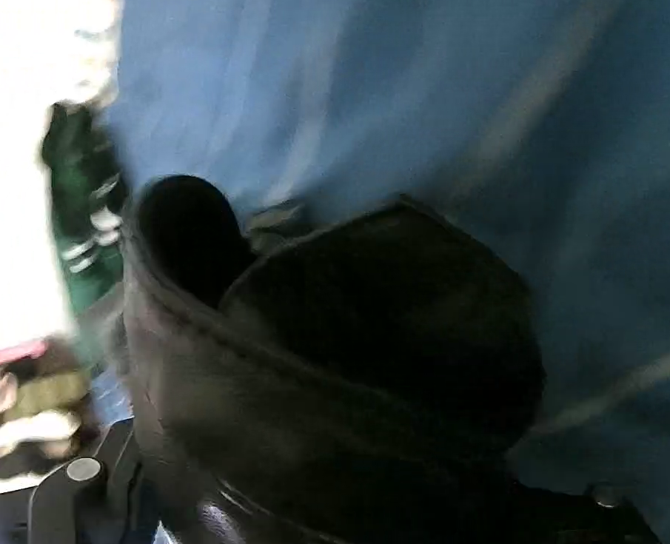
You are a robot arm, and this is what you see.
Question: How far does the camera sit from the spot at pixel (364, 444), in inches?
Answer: 2.5 in.

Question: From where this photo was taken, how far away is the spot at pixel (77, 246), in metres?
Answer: 0.472 m.

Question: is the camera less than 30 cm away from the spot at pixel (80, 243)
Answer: No.

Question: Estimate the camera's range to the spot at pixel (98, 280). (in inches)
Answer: 19.0 in.

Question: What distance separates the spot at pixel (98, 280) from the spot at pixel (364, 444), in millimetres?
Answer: 501 mm.

